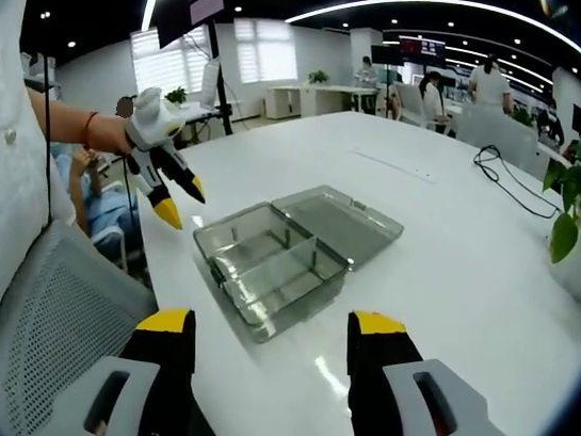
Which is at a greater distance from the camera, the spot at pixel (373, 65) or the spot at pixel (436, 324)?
The spot at pixel (373, 65)

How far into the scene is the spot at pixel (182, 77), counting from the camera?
372.6 cm

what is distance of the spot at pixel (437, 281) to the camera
23.5 cm

